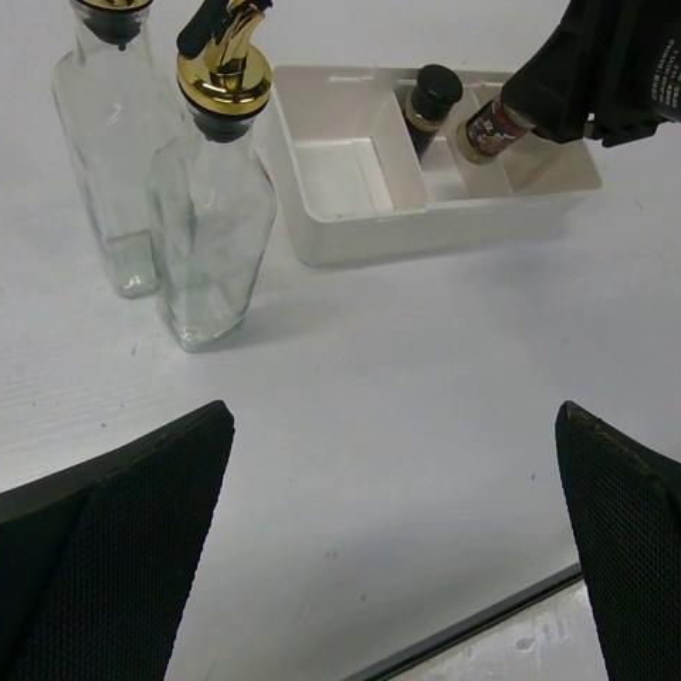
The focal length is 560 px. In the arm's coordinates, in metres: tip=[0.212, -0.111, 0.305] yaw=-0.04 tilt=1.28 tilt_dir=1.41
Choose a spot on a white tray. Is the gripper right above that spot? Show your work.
White tray: at (361, 202)
Going straight down, the gripper lands at: (252, 503)
Gap right in the image ≈ 0.067 m
Gap up in the image ≈ 0.276 m
Image right, in the arm's axes = (cos(yaw), sin(yaw)) = (cos(-0.04), sin(-0.04)) = (0.999, -0.040)
Image up, in the arm's axes = (-sin(yaw), cos(yaw)) = (0.040, 0.999)
Move = gap right · image right + gap up · image up = 0.067 · (0.999, -0.040) + 0.276 · (0.040, 0.999) = (0.078, 0.273) m
New position = tip + move = (0.212, -0.111) + (0.078, 0.273) = (0.290, 0.162) m
Distance to move = √(0.078² + 0.273²) = 0.284 m
Lined up (within 0.02 m)? 0.284 ≥ 0.02, so no
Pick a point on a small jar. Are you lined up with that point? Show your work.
Small jar: at (436, 92)
Going straight down, the gripper lands at: (252, 503)
Gap right in the image ≈ 0.095 m
Gap up in the image ≈ 0.318 m
Image right, in the arm's axes = (cos(yaw), sin(yaw)) = (cos(-0.04), sin(-0.04)) = (0.999, -0.040)
Image up, in the arm's axes = (-sin(yaw), cos(yaw)) = (0.040, 0.999)
Move = gap right · image right + gap up · image up = 0.095 · (0.999, -0.040) + 0.318 · (0.040, 0.999) = (0.108, 0.314) m
New position = tip + move = (0.212, -0.111) + (0.108, 0.314) = (0.320, 0.203) m
Distance to move = √(0.108² + 0.314²) = 0.332 m
Lined up (within 0.02 m)? 0.332 ≥ 0.02, so no
